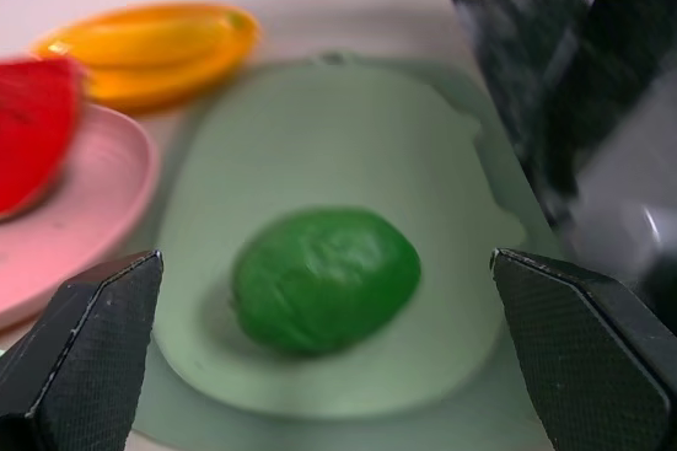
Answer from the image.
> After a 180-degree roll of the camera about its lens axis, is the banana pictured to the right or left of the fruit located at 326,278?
right
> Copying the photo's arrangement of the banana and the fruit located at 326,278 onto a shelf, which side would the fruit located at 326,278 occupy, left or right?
right
